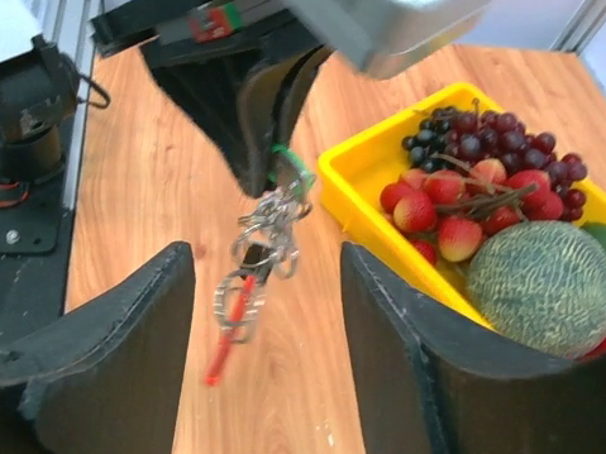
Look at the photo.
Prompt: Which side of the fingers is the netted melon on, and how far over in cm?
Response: Right by 21.5 centimetres

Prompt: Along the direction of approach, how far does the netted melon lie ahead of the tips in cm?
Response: 14.2 centimetres

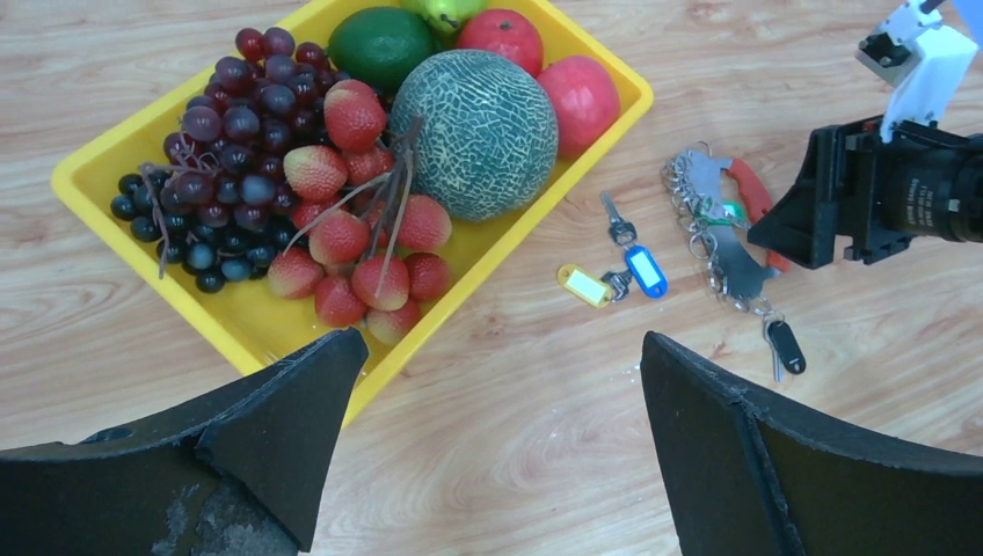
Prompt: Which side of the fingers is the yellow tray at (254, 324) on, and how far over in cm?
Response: Left by 17.6 centimetres

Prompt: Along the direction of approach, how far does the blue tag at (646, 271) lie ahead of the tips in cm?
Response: 19.5 centimetres

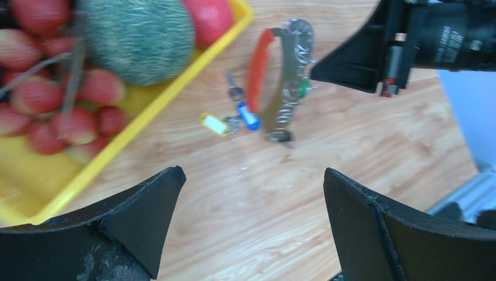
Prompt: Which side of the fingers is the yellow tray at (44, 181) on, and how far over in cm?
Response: Left by 23.1 centimetres

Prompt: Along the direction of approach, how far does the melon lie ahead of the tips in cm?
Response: 15.5 centimetres

